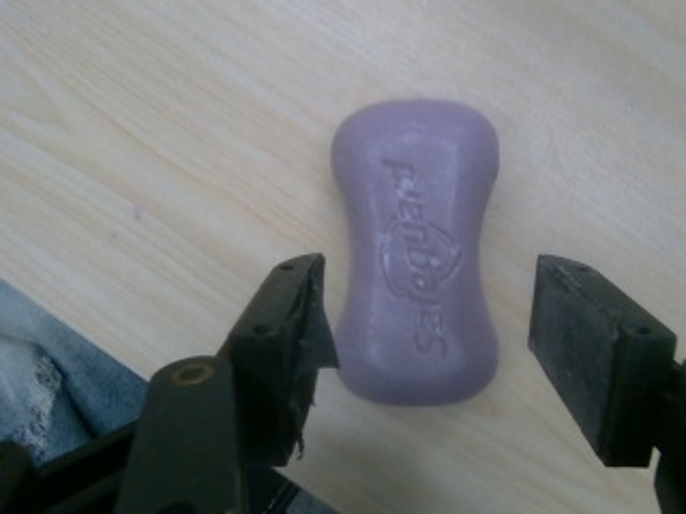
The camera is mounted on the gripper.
| the point at (91, 228) distance from lens | 183mm. |
| the point at (123, 138) to the point at (114, 240) dist | 38mm. |
| camera range to the purple soap at (419, 251) | 133mm. |
| depth of the point at (680, 221) | 153mm. |
| the point at (215, 101) camera distance | 175mm. |
